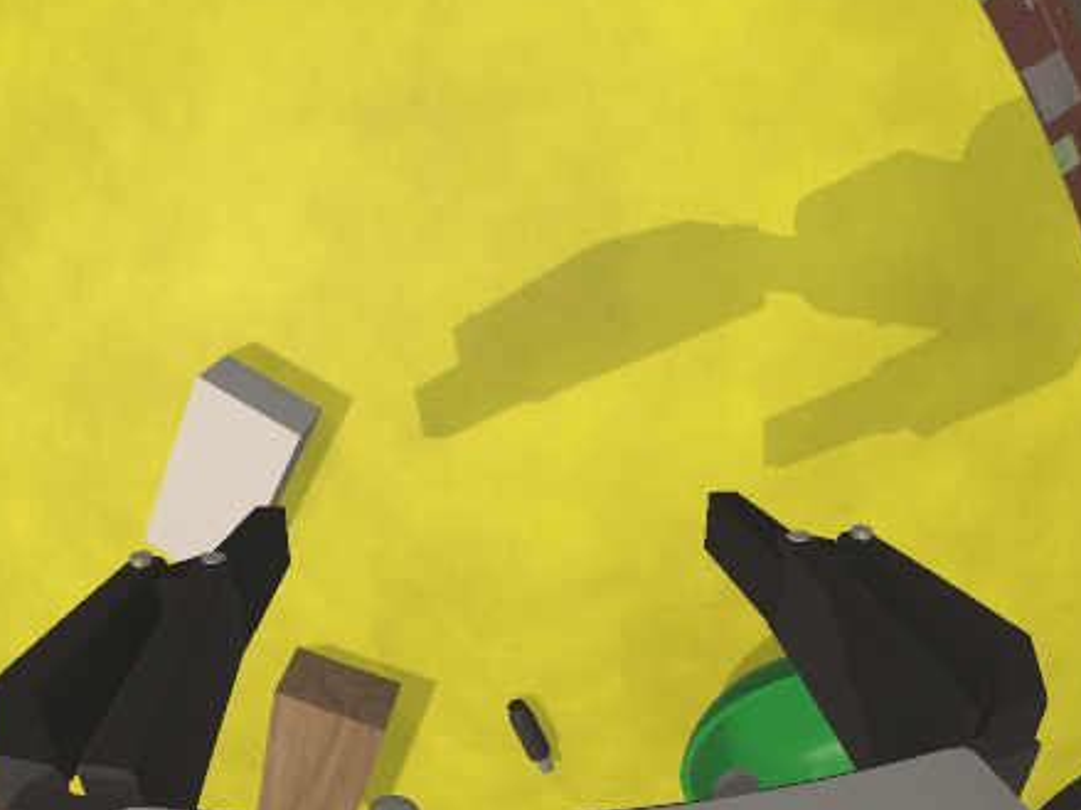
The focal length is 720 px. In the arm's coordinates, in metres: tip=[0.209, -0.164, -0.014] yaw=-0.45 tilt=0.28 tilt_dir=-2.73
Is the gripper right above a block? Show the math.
Block: at (227, 456)
Spot straight below the gripper: (517, 452)
Offset right in the image: about -0.081 m
Offset up in the image: about 0.002 m
Image right, in the arm's axes = (cos(yaw), sin(yaw)) = (cos(-0.45), sin(-0.45)) = (0.900, -0.435)
Image up, in the arm's axes = (-sin(yaw), cos(yaw)) = (0.435, 0.900)
Move = offset right * image right + offset up * image up = -0.081 * (0.900, -0.435) + 0.002 * (0.435, 0.900) = (-0.072, 0.037) m
Target = tip + move = (0.209, -0.164) + (-0.072, 0.037) = (0.137, -0.127) m
Distance to move = sqrt((-0.072)^2 + 0.037^2) = 0.081 m
Lined up (within 0.02 m)? 0.081 >= 0.02, so no
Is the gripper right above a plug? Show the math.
Plug: at (530, 734)
Spot straight below the gripper: (517, 452)
Offset right in the image: about 0.008 m
Offset up in the image: about -0.109 m
Image right, in the arm's axes = (cos(yaw), sin(yaw)) = (cos(-0.45), sin(-0.45)) = (0.900, -0.435)
Image up, in the arm's axes = (-sin(yaw), cos(yaw)) = (0.435, 0.900)
Move = offset right * image right + offset up * image up = 0.008 * (0.900, -0.435) + (-0.109) * (0.435, 0.900) = (-0.040, -0.102) m
Target = tip + move = (0.209, -0.164) + (-0.040, -0.102) = (0.169, -0.266) m
Distance to move = sqrt((-0.040)^2 + (-0.102)^2) = 0.110 m
Lined up (within 0.02 m)? 0.110 >= 0.02, so no
